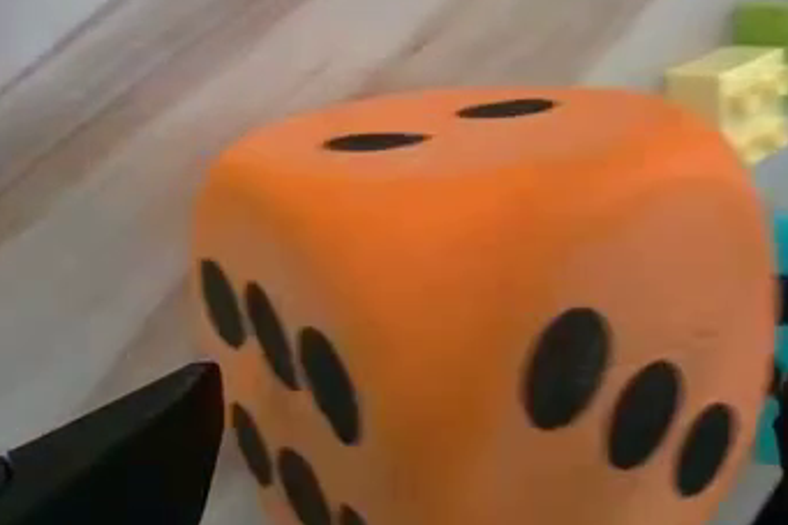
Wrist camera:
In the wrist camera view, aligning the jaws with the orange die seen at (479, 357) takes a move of 0.4 centimetres to the left and 1.4 centimetres up.
